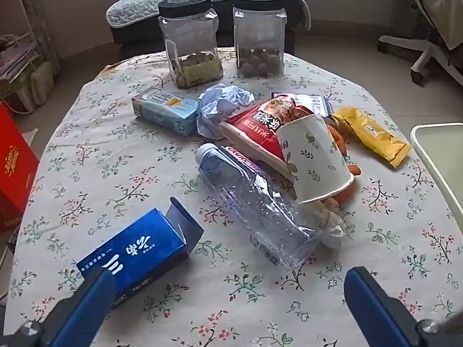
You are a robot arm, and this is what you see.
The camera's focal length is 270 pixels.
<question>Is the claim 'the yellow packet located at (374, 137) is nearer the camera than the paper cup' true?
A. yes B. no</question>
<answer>B</answer>
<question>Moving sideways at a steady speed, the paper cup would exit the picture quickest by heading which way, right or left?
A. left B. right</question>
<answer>B</answer>
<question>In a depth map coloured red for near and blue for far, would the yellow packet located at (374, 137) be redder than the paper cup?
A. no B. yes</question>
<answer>A</answer>
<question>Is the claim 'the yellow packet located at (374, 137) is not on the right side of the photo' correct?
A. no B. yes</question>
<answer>A</answer>
